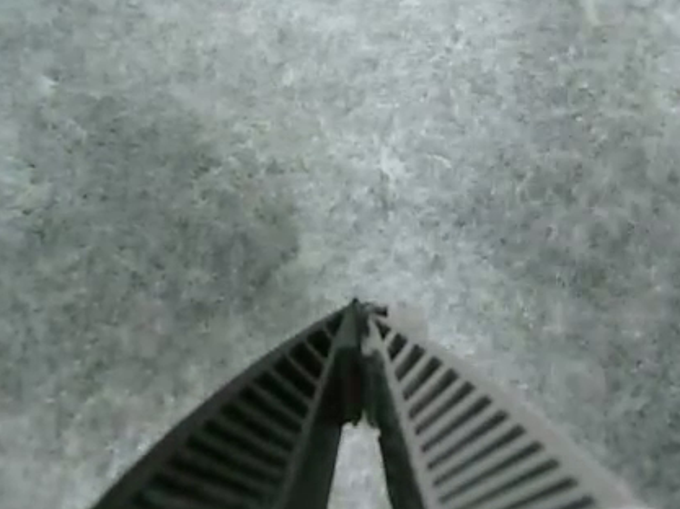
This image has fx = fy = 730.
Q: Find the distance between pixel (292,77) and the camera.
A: 195 mm
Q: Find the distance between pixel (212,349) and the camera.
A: 173 mm
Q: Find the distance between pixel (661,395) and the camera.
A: 172 mm
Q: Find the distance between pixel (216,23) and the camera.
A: 199 mm
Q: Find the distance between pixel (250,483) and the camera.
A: 90 mm
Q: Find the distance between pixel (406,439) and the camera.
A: 94 mm
